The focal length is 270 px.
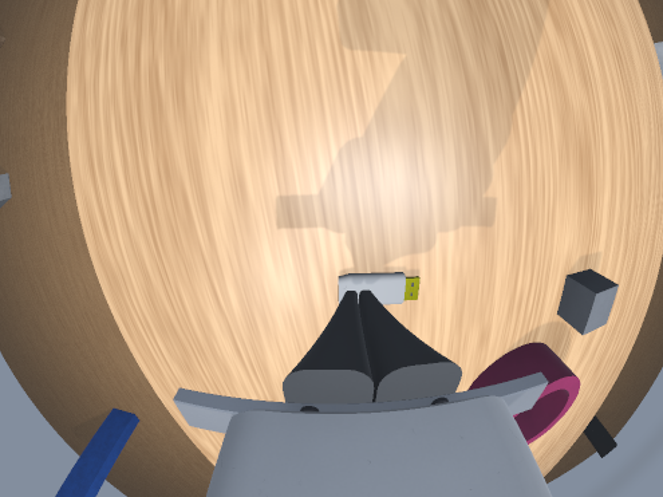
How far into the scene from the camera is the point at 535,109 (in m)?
0.12

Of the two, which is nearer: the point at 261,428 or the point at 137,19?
the point at 261,428

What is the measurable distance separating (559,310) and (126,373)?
1663mm

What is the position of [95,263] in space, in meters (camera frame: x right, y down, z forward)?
(-0.184, 0.012, 0.151)

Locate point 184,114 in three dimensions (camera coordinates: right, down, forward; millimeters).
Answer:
(-84, -76, 123)

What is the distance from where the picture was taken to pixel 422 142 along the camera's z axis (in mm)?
128

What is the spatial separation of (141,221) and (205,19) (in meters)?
0.13

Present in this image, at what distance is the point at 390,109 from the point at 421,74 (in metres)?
0.03

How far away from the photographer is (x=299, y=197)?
13.8 centimetres

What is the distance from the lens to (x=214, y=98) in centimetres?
12.1

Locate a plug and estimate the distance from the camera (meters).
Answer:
[382,286], 0.144 meters

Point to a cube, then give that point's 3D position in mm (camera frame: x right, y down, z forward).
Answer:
(587, 300), at (185, 39, 128)

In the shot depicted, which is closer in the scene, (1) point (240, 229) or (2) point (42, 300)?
(1) point (240, 229)

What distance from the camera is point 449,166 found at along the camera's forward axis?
13.2 cm

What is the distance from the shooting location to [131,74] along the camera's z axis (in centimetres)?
11.1

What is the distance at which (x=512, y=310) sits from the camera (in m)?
0.16

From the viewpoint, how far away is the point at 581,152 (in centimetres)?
12.4

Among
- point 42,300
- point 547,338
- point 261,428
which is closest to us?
point 261,428

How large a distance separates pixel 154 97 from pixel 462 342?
0.854 ft
